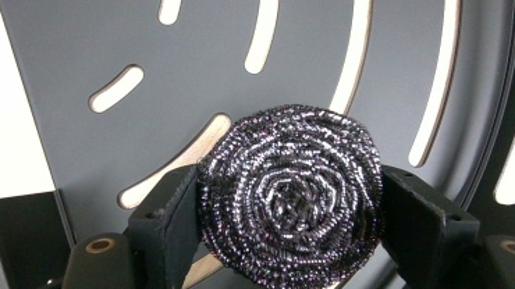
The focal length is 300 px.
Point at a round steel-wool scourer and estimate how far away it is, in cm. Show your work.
Position in the image: (290, 179)
Edges: (199, 199), (379, 199)
Size in pixels = 379 − 199 = 180 px
Physical size ≈ 4.8 cm
Distance = focal length × physical size / size in pixels = 300 × 4.8 / 180 = 8.0 cm
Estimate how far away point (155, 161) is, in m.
0.125
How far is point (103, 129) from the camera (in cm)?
12.3
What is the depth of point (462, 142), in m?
0.132
